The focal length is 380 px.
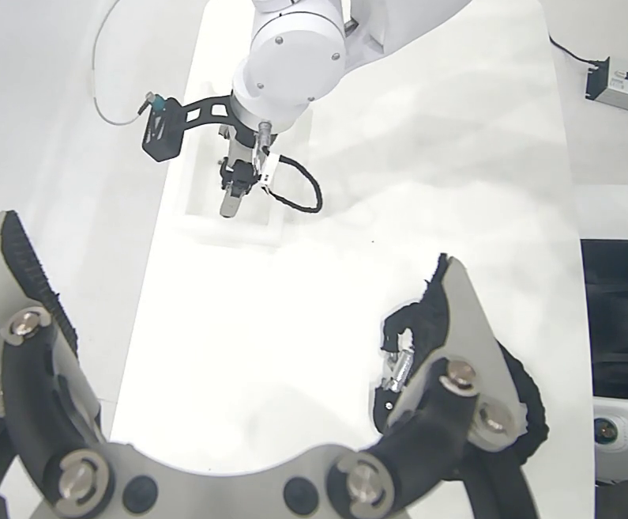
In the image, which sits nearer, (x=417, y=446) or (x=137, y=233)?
(x=417, y=446)

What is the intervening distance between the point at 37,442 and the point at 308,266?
498 millimetres

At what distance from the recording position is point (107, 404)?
1.035 metres

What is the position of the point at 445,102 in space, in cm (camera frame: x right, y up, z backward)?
(20.6, 24.6, -62.7)

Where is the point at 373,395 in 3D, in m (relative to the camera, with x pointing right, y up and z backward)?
(0.072, -0.171, -0.518)

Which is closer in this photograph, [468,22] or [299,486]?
[299,486]

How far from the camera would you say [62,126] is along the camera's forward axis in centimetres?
127.9

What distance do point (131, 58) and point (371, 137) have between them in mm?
1281

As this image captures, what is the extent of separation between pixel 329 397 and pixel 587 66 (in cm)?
155.2

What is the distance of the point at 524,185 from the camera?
59.6 cm

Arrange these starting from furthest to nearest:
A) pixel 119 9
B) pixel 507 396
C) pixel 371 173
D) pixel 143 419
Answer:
pixel 119 9 → pixel 371 173 → pixel 143 419 → pixel 507 396

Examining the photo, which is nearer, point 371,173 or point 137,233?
point 371,173

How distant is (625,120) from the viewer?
137.3 cm

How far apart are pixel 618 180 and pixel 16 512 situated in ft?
6.706

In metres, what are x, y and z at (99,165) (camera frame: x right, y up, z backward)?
(-0.776, 0.340, -1.238)

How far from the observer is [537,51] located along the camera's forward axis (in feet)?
2.148

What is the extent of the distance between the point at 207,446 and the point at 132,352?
16.2cm

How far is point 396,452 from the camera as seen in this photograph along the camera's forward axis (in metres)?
0.075

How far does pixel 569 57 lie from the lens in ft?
4.734

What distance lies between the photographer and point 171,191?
1.863ft

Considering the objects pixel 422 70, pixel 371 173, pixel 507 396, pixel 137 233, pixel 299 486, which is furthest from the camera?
pixel 137 233

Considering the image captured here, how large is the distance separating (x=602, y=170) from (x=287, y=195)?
1.207 m

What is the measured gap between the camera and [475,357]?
0.099m
